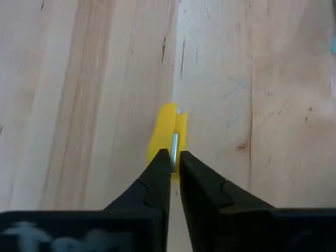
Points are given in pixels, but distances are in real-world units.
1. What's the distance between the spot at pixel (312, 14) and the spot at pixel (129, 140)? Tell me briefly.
I'd say 12.2cm.
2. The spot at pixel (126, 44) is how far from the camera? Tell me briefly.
About 12.8cm from the camera.
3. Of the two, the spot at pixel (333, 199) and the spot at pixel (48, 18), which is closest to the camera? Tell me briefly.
the spot at pixel (333, 199)
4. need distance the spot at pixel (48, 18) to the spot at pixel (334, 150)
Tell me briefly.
I'd say 17.3cm.
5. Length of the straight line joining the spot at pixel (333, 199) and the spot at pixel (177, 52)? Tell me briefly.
10.6cm
